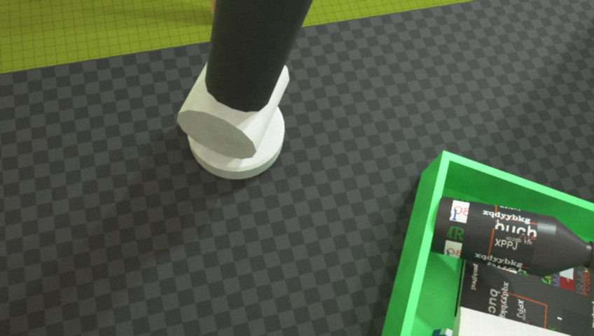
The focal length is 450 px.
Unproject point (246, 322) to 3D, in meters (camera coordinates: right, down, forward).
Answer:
(-0.059, 0.180, 0.529)

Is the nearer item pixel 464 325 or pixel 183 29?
pixel 464 325

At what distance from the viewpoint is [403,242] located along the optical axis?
23.08 inches

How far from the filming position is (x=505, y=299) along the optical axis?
0.556 m

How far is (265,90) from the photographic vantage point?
446 millimetres

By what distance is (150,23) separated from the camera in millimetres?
1770

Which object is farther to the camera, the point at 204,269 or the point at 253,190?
the point at 253,190

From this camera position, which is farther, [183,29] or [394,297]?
[183,29]

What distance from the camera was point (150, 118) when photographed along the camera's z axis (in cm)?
61.6

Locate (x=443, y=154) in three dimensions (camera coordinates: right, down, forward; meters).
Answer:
(0.179, -0.017, 0.556)

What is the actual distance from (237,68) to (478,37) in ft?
1.621

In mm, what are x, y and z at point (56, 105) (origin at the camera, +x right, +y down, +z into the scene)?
(-323, -84, 608)

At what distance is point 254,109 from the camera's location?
0.480 metres

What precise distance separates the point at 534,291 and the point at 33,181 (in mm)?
639

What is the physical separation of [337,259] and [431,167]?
16.9 centimetres

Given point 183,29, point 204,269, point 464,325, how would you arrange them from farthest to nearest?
point 183,29
point 204,269
point 464,325

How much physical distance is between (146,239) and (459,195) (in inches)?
16.24

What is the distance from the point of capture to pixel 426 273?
0.571 metres

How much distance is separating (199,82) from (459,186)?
0.361 m

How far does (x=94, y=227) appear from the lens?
0.552 m

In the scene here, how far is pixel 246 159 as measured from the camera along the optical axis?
56.9 centimetres

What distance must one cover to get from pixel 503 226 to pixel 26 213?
555 millimetres

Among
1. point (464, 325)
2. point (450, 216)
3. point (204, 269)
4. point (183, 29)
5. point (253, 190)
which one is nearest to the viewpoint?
point (464, 325)
